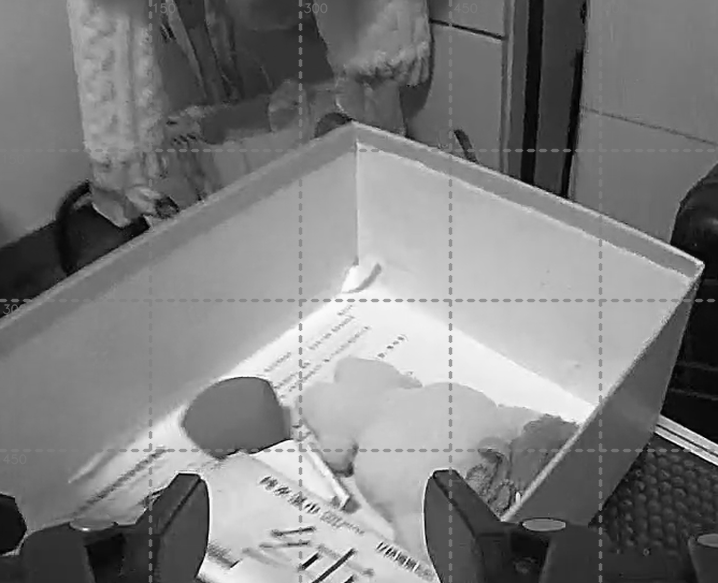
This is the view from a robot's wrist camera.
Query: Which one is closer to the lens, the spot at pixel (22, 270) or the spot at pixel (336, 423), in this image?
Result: The spot at pixel (336, 423)
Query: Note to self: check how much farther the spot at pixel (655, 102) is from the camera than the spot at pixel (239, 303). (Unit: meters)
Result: 0.578 meters
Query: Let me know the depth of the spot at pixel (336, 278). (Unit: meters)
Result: 0.472 meters
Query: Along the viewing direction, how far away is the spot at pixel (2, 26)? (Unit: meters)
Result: 1.356 meters
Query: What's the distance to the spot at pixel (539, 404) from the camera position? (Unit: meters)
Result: 0.406 meters
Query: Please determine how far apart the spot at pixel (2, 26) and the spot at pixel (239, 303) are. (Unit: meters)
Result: 1.236 meters
